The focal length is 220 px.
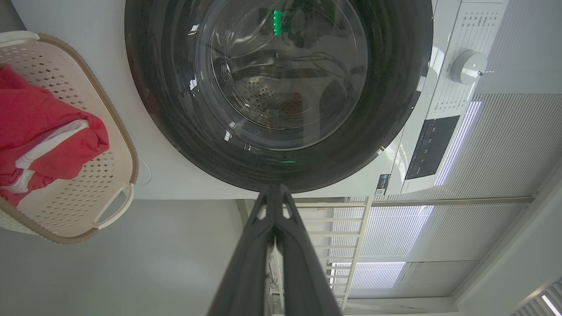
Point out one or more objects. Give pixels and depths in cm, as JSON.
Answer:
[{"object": "door", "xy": [395, 110], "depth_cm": 37.3}]

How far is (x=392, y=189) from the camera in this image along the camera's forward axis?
54.0 cm

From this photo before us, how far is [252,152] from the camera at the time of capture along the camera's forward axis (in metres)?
0.460

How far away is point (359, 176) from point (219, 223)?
1.045 meters

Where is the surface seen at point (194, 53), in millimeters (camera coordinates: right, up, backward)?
(-159, 211, -377)

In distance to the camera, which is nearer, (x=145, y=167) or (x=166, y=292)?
(x=145, y=167)

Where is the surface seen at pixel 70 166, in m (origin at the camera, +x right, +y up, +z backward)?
(-0.307, 0.007, -0.296)

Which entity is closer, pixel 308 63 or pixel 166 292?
pixel 308 63

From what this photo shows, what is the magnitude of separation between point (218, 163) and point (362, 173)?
33.0cm

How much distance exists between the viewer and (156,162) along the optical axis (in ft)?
1.650

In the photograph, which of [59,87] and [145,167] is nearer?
[59,87]

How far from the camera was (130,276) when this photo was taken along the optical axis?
606mm

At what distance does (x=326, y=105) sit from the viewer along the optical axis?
1.435ft

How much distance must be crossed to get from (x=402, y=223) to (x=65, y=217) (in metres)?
2.347

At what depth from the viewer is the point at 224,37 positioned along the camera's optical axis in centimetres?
39.0

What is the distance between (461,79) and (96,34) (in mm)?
653

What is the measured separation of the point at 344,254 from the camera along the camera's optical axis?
234.6cm

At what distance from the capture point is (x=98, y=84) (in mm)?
374
